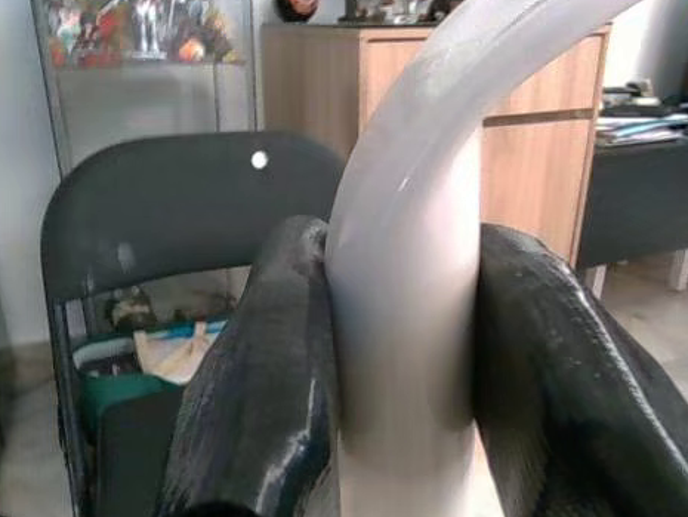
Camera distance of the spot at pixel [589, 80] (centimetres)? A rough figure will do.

121 cm

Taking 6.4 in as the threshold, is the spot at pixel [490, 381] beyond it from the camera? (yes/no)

No

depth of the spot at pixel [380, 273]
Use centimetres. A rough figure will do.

7 cm

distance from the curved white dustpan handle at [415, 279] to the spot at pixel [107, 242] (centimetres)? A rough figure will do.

71 cm

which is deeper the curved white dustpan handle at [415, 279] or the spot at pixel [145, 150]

The spot at pixel [145, 150]

